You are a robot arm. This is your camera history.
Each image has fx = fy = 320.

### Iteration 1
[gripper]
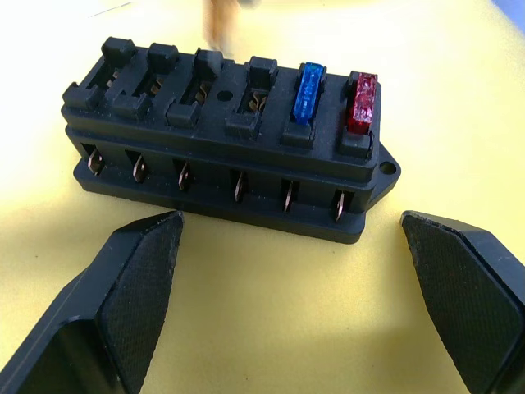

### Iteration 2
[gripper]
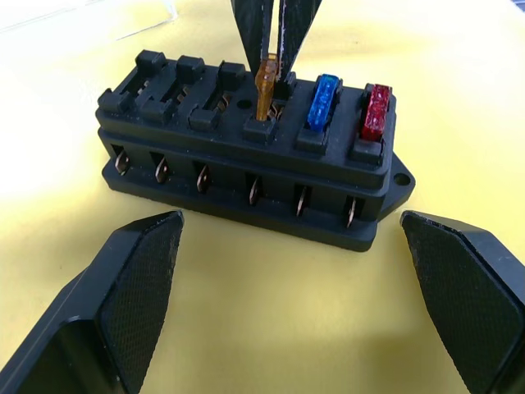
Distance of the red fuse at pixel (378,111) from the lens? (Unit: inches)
Approximately 3.6 in.
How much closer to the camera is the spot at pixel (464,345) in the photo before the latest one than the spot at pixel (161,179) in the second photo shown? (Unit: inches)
1.7 in.
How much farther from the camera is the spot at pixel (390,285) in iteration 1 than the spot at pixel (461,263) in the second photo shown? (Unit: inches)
0.9 in.
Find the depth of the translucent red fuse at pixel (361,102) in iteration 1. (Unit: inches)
Approximately 3.2 in.
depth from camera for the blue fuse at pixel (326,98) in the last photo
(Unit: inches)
Approximately 3.7 in.
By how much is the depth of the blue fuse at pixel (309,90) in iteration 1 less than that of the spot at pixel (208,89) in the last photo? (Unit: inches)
0.9 in.
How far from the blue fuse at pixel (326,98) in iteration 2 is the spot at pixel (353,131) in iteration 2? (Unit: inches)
Approximately 0.5 in.
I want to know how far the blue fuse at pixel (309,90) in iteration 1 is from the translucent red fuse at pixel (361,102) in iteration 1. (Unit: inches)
Approximately 0.5 in.
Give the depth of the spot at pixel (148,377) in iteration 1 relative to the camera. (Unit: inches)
Approximately 3.2 in.
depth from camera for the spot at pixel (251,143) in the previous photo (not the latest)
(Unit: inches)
Approximately 3.3 in.
